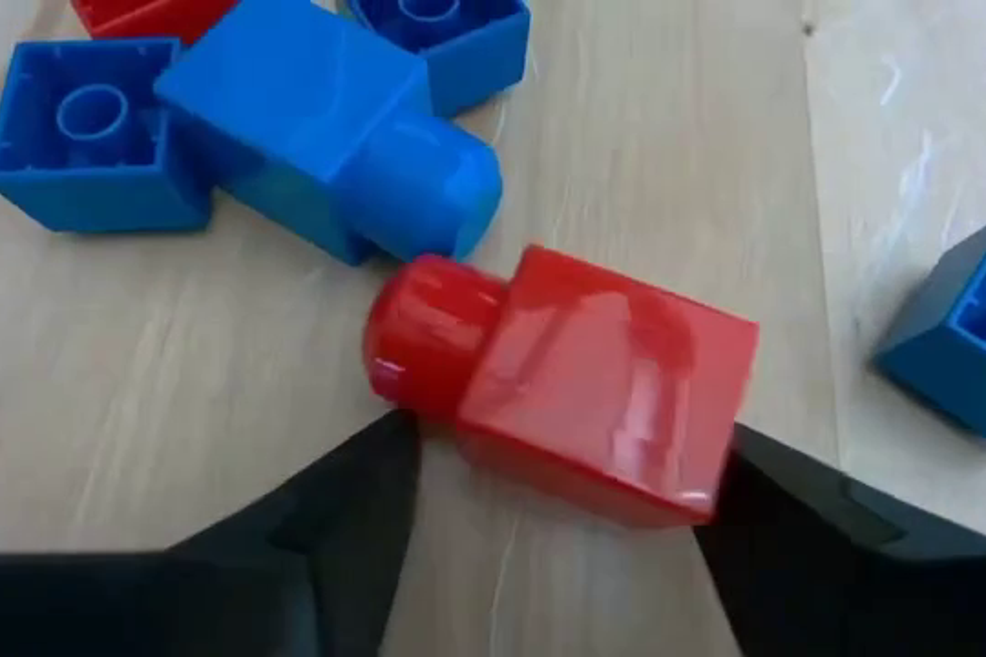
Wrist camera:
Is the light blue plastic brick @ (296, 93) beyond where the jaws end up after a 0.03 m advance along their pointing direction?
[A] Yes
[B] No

B

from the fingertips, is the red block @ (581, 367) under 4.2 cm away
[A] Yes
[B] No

A

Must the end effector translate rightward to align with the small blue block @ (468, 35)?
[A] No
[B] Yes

A

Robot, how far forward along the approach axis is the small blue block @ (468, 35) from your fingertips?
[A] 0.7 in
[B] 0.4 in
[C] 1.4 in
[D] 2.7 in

C

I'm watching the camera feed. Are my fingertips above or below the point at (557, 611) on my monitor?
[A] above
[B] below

A

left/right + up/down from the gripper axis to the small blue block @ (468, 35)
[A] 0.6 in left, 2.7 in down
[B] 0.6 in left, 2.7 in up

B

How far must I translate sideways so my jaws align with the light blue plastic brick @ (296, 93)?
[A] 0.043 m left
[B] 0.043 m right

A

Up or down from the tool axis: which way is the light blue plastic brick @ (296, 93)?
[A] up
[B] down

A

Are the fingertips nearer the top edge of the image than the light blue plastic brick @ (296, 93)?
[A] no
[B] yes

A

